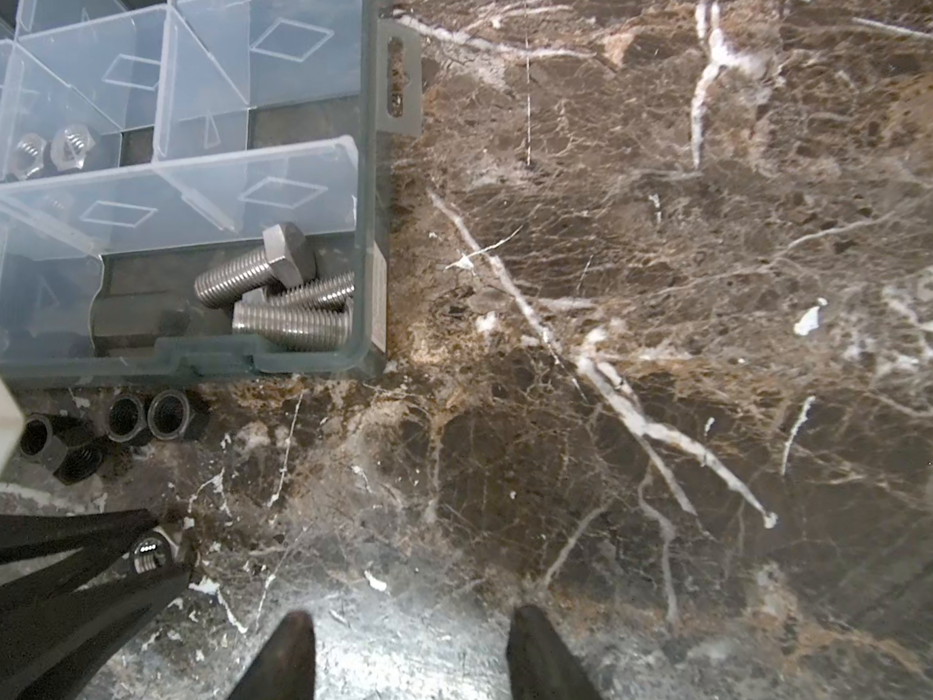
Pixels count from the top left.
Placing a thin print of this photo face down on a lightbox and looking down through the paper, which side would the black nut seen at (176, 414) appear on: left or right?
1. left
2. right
2
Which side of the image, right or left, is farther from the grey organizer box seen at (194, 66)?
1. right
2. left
1
